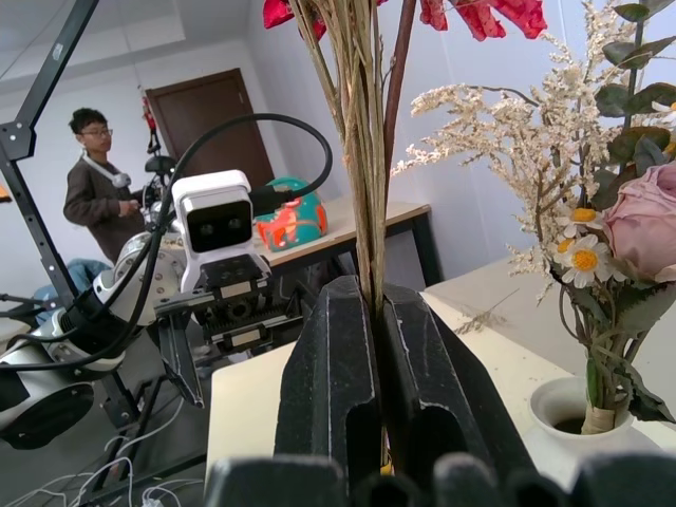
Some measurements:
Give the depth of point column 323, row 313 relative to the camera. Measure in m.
About 0.076 metres
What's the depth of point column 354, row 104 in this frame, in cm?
About 7.8 centimetres
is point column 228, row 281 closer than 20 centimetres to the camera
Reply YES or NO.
NO
